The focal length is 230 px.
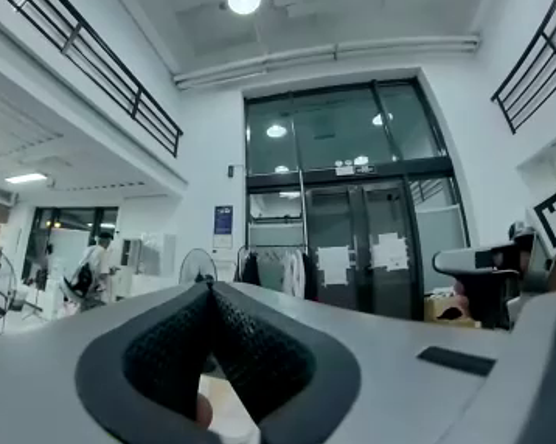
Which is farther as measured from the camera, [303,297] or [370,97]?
[370,97]

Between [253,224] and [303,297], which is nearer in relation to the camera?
[303,297]

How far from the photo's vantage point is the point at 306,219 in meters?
4.057

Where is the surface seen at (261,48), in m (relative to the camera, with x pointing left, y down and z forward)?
(0.139, -3.430, 3.954)

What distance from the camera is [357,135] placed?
4.394m

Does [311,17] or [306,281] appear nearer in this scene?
[306,281]

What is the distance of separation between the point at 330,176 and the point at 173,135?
2.960 meters

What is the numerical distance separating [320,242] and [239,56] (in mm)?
4183

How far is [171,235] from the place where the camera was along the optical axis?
3669mm

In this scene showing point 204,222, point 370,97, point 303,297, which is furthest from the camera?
point 370,97

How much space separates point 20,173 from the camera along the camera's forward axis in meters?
2.311

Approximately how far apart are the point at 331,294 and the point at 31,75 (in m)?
4.588

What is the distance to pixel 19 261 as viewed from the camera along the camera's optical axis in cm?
391.5

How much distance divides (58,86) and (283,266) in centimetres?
351.8

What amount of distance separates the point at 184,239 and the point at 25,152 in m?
2.950

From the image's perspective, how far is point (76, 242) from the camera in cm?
413.9

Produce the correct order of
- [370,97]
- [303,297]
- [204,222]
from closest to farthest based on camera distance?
[303,297] → [204,222] → [370,97]

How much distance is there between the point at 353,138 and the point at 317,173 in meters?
1.058

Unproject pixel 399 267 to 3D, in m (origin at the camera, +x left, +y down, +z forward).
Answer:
(-1.936, 0.756, 3.830)

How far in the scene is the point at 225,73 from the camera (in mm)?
3985

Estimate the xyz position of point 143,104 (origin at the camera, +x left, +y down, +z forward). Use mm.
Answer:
(1959, -1742, 2815)

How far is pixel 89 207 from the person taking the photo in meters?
4.252

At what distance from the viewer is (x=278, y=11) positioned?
142.68 inches
